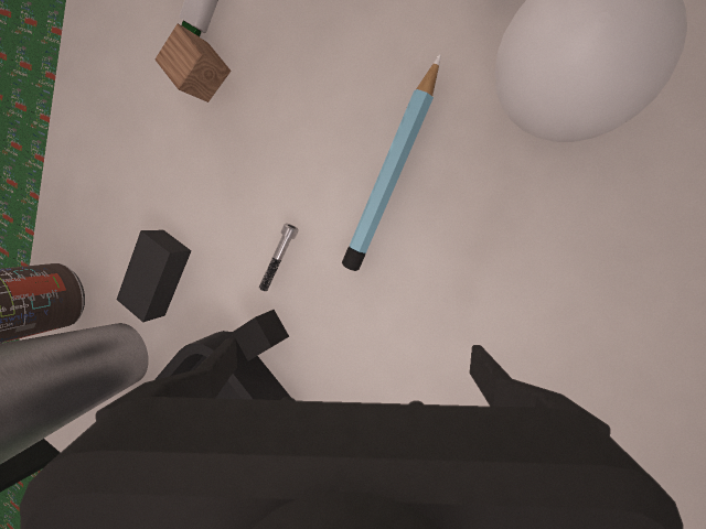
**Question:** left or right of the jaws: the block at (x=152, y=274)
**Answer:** Left

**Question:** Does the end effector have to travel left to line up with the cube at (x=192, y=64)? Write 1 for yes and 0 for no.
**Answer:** 1

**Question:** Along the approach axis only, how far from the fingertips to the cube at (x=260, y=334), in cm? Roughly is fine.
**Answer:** Around 5 centimeters

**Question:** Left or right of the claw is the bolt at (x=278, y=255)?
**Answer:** Left

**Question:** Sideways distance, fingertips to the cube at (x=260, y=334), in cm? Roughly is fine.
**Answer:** 5 centimeters to the left

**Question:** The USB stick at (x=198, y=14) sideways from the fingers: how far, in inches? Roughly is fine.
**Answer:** 4 inches to the left

